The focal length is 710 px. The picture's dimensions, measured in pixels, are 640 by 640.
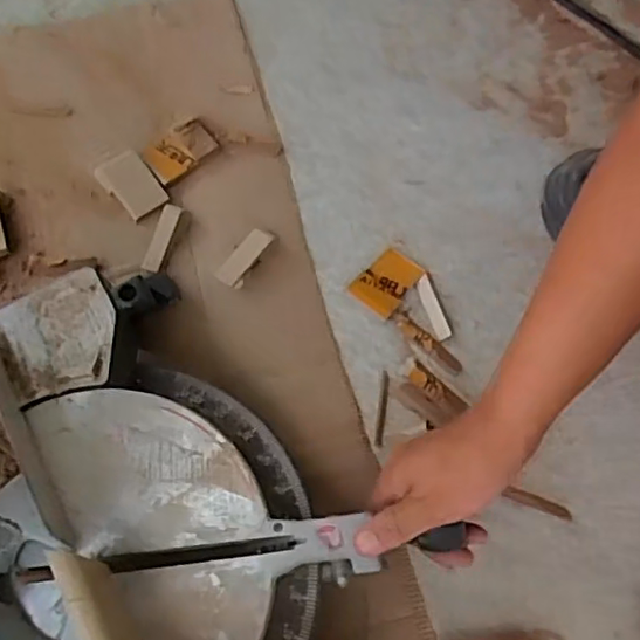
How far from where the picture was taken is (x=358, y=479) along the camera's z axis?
1.923 feet

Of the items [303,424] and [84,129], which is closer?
[303,424]

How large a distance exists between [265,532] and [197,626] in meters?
0.074

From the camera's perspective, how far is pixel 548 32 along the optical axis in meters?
0.760

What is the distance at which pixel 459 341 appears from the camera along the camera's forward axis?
630 millimetres

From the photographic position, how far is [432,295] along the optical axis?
0.644 meters

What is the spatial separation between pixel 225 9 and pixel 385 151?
0.828 ft

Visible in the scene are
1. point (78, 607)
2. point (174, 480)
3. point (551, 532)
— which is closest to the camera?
point (78, 607)

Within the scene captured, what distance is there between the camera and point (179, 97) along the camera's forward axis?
0.724 meters

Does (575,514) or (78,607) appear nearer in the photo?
(78,607)

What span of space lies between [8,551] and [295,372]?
0.863 feet

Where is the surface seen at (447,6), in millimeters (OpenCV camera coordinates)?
(140, -344, 779)

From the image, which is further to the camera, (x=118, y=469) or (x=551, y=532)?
(x=551, y=532)

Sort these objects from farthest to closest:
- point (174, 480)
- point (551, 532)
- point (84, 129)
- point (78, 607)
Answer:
1. point (84, 129)
2. point (551, 532)
3. point (174, 480)
4. point (78, 607)

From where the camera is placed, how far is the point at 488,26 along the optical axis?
769 millimetres

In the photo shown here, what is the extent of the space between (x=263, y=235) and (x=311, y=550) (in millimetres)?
293

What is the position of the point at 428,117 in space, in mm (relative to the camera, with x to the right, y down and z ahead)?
(111, -206, 723)

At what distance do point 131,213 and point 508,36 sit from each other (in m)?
0.441

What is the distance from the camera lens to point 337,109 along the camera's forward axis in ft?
2.387

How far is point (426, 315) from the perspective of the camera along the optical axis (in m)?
0.634

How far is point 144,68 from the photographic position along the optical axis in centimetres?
73.7

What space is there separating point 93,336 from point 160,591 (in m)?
0.201

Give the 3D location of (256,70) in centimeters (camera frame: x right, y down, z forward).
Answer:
(-6.7, -26.5, 75.3)
